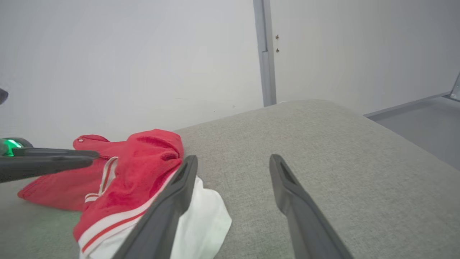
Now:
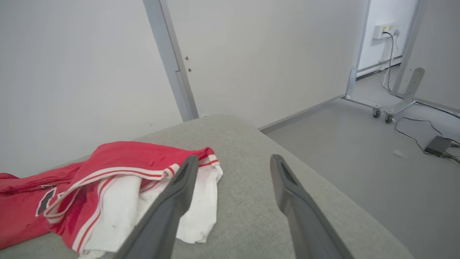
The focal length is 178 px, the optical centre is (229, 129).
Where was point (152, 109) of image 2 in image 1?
[236, 91]
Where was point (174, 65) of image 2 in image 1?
[262, 45]
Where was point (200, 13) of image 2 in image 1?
out of view
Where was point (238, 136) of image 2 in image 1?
[362, 123]
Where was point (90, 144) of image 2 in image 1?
[177, 120]
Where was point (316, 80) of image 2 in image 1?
[418, 71]
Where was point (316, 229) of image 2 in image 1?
on the gripper
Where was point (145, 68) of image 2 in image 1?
[236, 46]
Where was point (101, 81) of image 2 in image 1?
[196, 58]
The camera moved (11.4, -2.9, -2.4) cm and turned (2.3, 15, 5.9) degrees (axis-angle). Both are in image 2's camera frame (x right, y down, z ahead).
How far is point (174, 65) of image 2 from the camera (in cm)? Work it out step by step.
In image 1: (262, 45)
Lens distortion: small
With the camera's turn undone = (262, 45) rotated by (-2.3, -15, -5.9) degrees = (207, 54)
Disparity in x = 207 - 174 = 33 px
Pixels from centre = 207 - 229 = -22 px
Depth = (focal length · move right - pixels from centre · move ahead) / disparity = (178 · 11.4 - (-22) · (-2.4)) / 33 = (2029.2 - 52.8) / 33 = 1976.4 / 33 = 59.9 cm
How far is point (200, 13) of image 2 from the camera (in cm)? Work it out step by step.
In image 1: out of view, so can't triangulate
Depth by eye ≈ 57.3 cm
